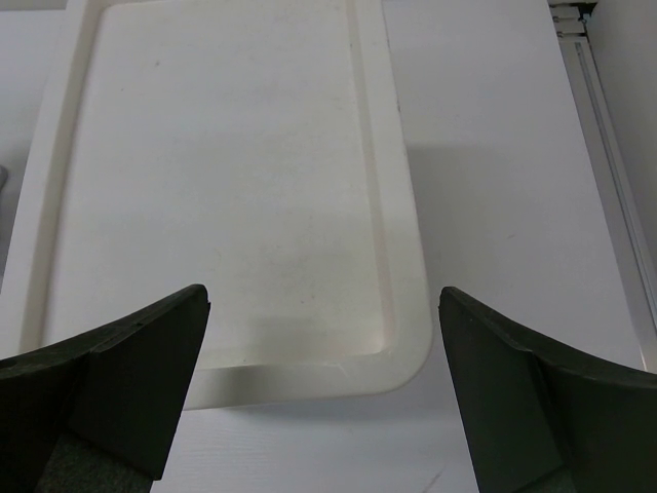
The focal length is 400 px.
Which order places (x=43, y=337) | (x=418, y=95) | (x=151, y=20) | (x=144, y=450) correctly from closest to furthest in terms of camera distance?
(x=144, y=450) < (x=43, y=337) < (x=151, y=20) < (x=418, y=95)

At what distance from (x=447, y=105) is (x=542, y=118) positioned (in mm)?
123

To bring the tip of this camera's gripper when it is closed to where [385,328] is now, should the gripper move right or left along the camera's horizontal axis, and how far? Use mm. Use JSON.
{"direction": "right", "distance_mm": 27}

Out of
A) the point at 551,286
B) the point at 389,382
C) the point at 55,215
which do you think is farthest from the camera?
the point at 551,286

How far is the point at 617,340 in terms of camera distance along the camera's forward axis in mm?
416

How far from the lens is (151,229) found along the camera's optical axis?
0.676ft

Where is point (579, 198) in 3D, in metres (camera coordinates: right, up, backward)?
(0.287, 0.053, -0.474)

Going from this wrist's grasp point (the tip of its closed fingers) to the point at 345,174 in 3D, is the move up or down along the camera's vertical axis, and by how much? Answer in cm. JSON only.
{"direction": "up", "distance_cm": 5.6}

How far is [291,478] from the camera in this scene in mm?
374

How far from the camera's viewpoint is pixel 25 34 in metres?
0.584

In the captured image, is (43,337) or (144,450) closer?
(144,450)

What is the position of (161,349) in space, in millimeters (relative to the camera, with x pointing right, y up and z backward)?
(-50, -30, -114)

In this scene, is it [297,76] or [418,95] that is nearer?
[297,76]

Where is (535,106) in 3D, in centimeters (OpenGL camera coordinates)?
(25.8, 17.9, -52.1)

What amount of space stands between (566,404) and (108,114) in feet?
0.852

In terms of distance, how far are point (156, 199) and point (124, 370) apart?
136mm

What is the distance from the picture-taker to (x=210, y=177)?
8.51 inches

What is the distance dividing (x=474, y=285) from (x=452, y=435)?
155 millimetres

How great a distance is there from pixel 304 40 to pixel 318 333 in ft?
0.585

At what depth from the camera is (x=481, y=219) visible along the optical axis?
1.532ft

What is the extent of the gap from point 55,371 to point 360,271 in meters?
0.137

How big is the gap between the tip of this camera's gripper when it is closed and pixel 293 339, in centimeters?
4.5

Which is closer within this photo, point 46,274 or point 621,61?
point 46,274

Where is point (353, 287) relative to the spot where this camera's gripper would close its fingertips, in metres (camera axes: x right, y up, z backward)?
(0.013, -0.002, -0.043)

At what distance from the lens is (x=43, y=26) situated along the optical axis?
0.589 metres

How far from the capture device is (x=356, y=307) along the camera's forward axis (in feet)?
0.617

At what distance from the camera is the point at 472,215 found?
0.469 metres
